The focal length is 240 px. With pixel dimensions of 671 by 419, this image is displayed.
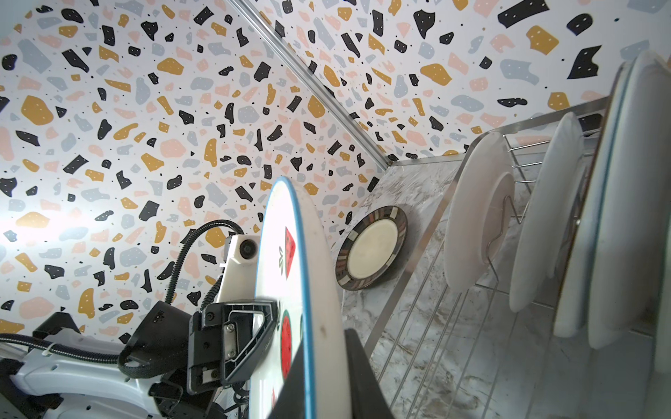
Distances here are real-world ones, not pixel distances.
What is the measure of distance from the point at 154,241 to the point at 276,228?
0.675 metres

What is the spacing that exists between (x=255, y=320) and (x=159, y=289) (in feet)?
2.075

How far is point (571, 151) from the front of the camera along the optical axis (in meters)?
0.174

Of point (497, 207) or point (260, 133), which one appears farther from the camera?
point (260, 133)

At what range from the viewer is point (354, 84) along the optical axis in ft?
2.132

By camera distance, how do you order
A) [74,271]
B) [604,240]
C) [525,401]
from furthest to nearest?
[74,271]
[525,401]
[604,240]

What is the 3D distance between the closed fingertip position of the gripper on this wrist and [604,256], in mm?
149

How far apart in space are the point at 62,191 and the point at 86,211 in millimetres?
69

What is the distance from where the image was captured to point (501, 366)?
0.865ft

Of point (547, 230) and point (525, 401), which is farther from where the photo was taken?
point (525, 401)

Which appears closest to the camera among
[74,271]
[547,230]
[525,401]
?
[547,230]

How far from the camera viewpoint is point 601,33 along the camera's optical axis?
27.7 centimetres

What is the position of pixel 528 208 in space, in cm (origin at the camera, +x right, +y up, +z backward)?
(14.0, -0.1, -16.5)

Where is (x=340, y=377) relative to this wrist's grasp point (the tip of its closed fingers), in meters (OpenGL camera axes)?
(0.004, 0.011, 0.037)

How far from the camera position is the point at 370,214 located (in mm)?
645

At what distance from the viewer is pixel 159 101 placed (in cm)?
65.5

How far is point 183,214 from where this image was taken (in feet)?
2.272

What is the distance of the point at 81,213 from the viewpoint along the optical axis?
616mm

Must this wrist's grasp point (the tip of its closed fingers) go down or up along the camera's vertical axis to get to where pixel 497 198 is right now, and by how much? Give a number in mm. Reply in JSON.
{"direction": "up", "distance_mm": 60}

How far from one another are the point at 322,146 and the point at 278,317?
67.7 cm

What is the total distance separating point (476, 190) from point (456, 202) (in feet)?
0.082

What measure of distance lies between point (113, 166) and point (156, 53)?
31.2 centimetres

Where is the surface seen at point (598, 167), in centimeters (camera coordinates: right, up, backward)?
(14.4, 2.1, -12.6)

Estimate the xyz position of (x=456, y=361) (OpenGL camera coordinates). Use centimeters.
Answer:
(16.1, -18.5, -30.0)

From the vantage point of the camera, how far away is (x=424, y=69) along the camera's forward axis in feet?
1.541

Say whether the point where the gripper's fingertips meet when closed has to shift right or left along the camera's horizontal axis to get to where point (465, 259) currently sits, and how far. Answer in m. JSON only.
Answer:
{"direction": "right", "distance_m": 0.137}

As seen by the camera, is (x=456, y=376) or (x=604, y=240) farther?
(x=456, y=376)
